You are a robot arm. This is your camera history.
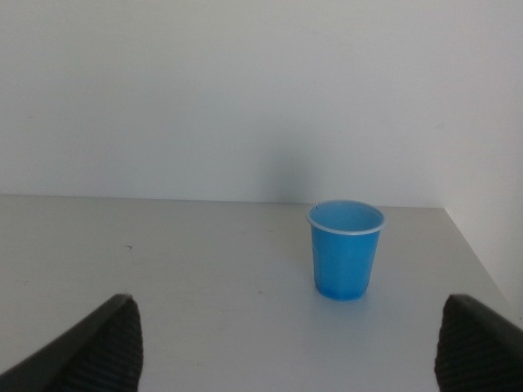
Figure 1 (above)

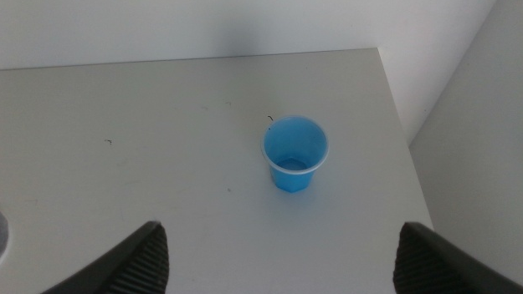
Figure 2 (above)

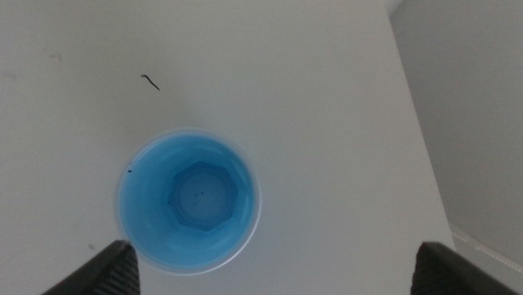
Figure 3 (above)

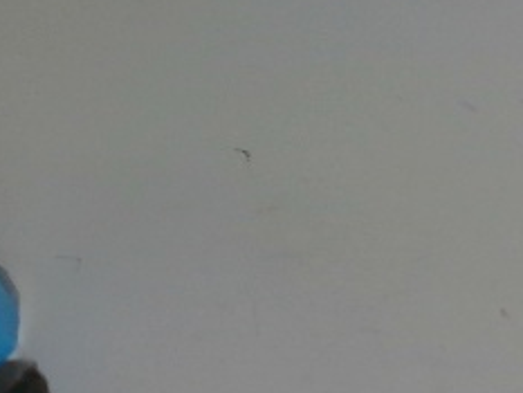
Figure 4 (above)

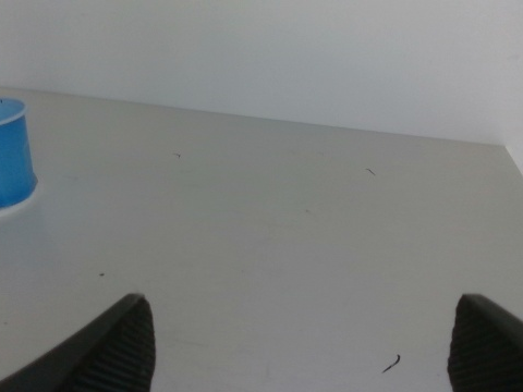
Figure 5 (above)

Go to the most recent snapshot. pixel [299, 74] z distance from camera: 0.620 metres
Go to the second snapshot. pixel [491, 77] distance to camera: 0.544 metres
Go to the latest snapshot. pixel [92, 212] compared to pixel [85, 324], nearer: pixel [85, 324]
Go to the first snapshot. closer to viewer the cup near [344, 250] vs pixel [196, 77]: the cup near [344, 250]
